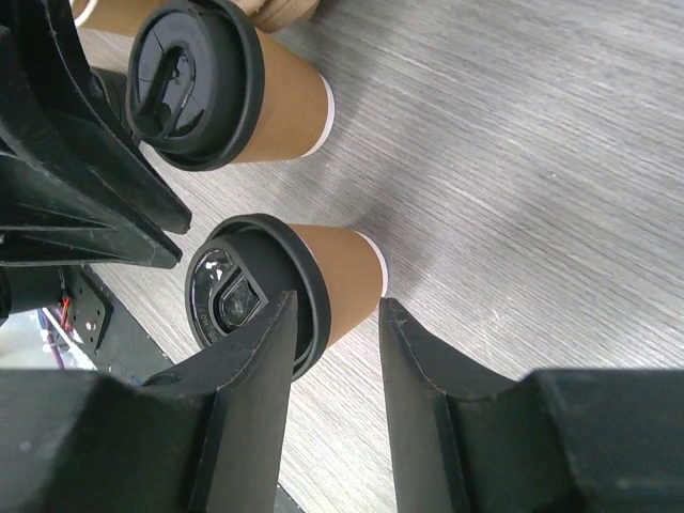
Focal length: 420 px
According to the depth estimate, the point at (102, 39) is 409 mm from the camera.
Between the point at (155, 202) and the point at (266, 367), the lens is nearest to the point at (266, 367).
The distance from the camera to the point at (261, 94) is 200 mm.
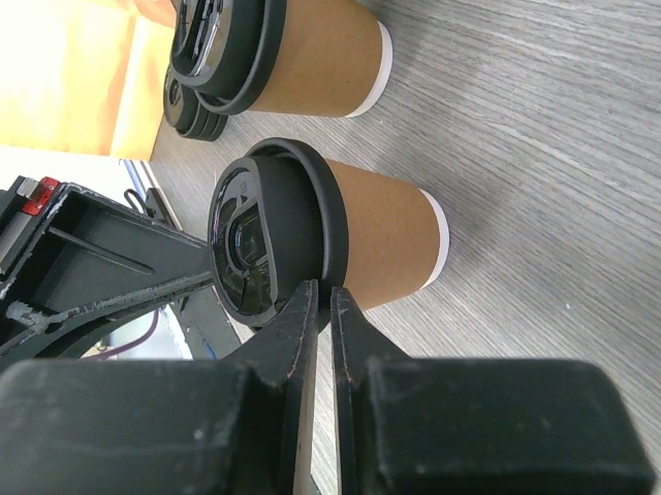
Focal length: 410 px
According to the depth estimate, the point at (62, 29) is 433 mm from the camera.
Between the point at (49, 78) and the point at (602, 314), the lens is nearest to the point at (602, 314).
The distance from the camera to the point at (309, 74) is 203 mm.
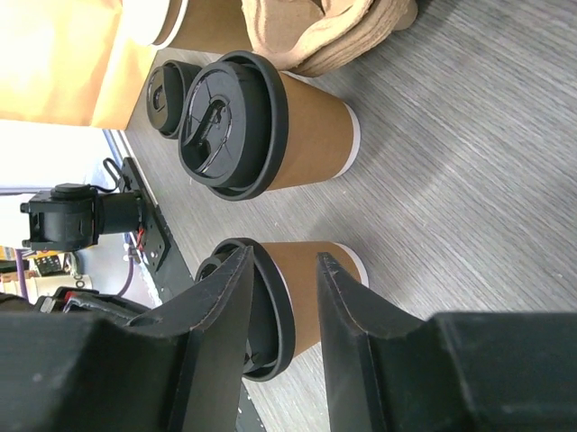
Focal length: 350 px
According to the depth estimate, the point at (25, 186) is 774 mm from the camera.
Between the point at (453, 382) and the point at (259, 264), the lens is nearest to the point at (453, 382).
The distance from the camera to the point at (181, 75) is 380 mm.
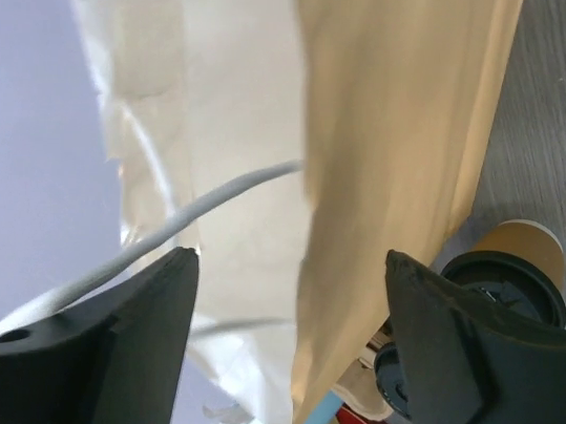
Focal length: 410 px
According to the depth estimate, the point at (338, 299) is 195 mm from the camera.
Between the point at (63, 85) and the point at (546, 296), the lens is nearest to the point at (546, 296).
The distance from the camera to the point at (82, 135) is 641 mm.
